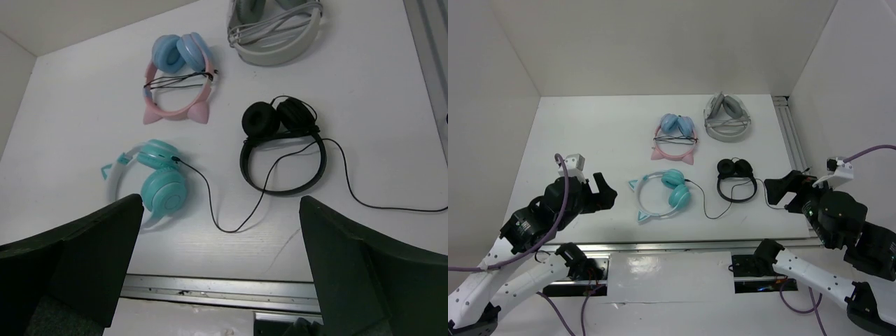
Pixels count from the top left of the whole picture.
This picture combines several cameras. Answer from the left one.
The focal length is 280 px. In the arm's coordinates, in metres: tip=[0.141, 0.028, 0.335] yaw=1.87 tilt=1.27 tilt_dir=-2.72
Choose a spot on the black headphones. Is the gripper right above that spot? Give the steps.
Black headphones: at (260, 120)
Spot straight below the gripper: (306, 248)
Error right in the picture ≈ -0.053 m
Error up in the picture ≈ 0.217 m
Picture right, in the arm's axes = (cos(yaw), sin(yaw)) = (cos(1.87), sin(1.87)) = (-0.295, 0.956)
Picture up, in the arm's axes = (-sin(yaw), cos(yaw)) = (-0.956, -0.295)
Move = error right * picture right + error up * picture up = -0.053 * (-0.295, 0.956) + 0.217 * (-0.956, -0.295) = (-0.192, -0.115) m
Goal = tip + move = (0.141, 0.028) + (-0.192, -0.115) = (-0.051, -0.087) m
Distance to move = sqrt((-0.192)^2 + (-0.115)^2) = 0.224 m
Lined up (within 0.02 m)? 0.224 >= 0.02, so no
